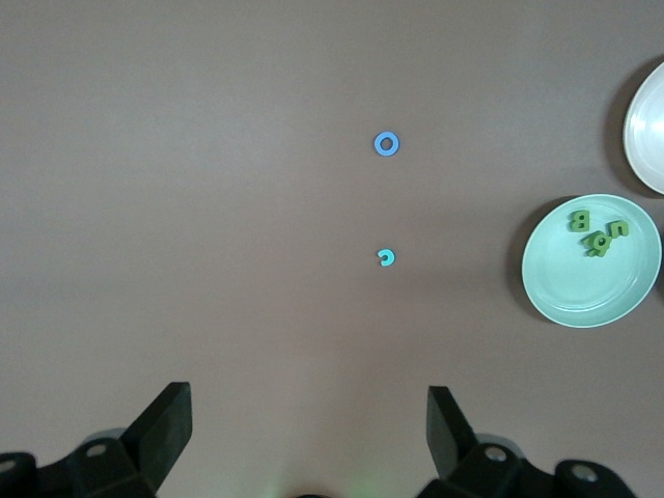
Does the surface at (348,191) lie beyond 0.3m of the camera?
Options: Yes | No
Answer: Yes
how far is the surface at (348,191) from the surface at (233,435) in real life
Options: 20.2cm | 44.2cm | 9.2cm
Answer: 44.2cm
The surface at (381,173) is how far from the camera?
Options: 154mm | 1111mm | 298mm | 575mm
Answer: 575mm
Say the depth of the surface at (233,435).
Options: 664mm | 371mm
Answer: 664mm
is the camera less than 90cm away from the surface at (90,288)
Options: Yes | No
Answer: Yes
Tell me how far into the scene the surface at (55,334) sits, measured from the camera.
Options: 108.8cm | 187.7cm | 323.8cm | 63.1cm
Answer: 63.1cm
